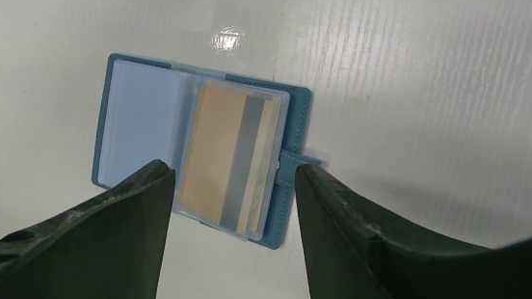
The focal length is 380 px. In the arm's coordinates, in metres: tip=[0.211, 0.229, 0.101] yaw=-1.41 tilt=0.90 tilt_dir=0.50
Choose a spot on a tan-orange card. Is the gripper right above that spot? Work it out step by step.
Tan-orange card: at (218, 160)
Going straight down, the gripper lands at: (292, 148)
Gap right in the picture ≈ -0.048 m
Gap up in the picture ≈ -0.009 m
Picture right, in the arm's axes = (cos(yaw), sin(yaw)) = (cos(-1.41), sin(-1.41)) = (0.160, -0.987)
Picture up, in the arm's axes = (-sin(yaw), cos(yaw)) = (0.987, 0.160)
Move = gap right × picture right + gap up × picture up = -0.048 × (0.160, -0.987) + (-0.009) × (0.987, 0.160) = (-0.017, 0.046) m
New position = tip + move = (0.211, 0.229) + (-0.017, 0.046) = (0.194, 0.275) m
Length of the move = √((-0.017)² + 0.046²) = 0.049 m
Lined up (within 0.02 m)? 0.049 ≥ 0.02, so no
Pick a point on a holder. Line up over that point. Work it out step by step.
Holder: at (141, 122)
Going straight down, the gripper lands at: (292, 148)
Gap right in the picture ≈ -0.110 m
Gap up in the picture ≈ 0.015 m
Picture right, in the arm's axes = (cos(yaw), sin(yaw)) = (cos(-1.41), sin(-1.41)) = (0.160, -0.987)
Picture up, in the arm's axes = (-sin(yaw), cos(yaw)) = (0.987, 0.160)
Move = gap right × picture right + gap up × picture up = -0.110 × (0.160, -0.987) + 0.015 × (0.987, 0.160) = (-0.003, 0.111) m
New position = tip + move = (0.211, 0.229) + (-0.003, 0.111) = (0.208, 0.340) m
Length of the move = √((-0.003)² + 0.111²) = 0.111 m
Lined up already (within 0.02 m)? 0.111 ≥ 0.02, so no
